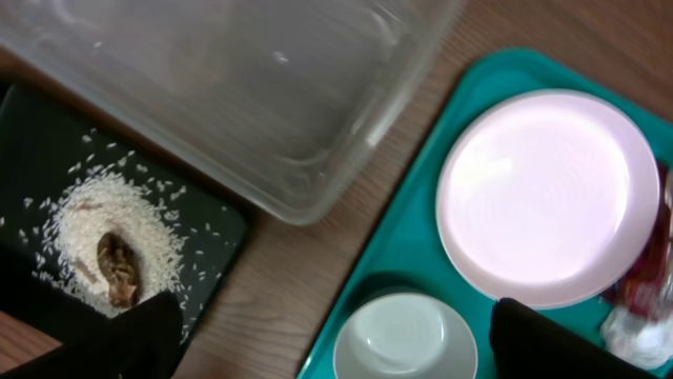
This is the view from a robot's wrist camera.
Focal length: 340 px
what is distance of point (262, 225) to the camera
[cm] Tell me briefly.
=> Point (262, 225) sits 32.0 cm from the camera.
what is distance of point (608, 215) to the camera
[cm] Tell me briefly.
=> Point (608, 215) sits 30.2 cm from the camera.
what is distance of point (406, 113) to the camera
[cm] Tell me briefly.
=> Point (406, 113) sits 30.1 cm from the camera.
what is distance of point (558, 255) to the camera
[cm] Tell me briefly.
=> Point (558, 255) sits 30.9 cm from the camera.
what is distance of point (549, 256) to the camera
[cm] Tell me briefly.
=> Point (549, 256) sits 31.0 cm from the camera.
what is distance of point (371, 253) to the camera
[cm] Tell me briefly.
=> Point (371, 253) sits 30.9 cm from the camera.
